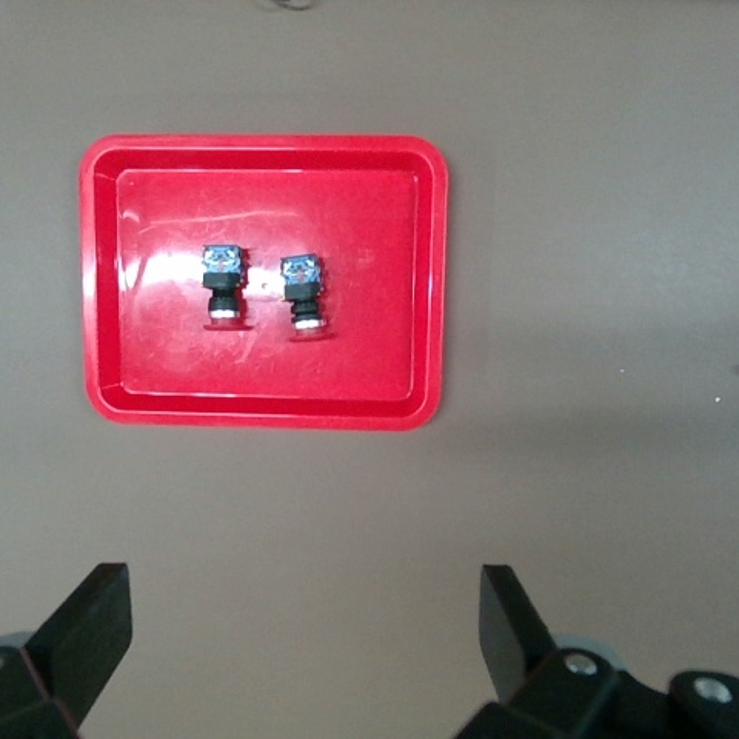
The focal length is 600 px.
Q1. Compute the up-down displacement of the red tray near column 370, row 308 from the gripper's pointing axis in the tool frame. Report lengths in m. Number only. Positive means down.
A1. -0.090

Q2. Is the red tray right of the gripper or left of it?
A2. right

Q3. In the approach direction, what's the distance between the fingertips and the red tray? Report lengths in m. Number only.
A3. 0.415

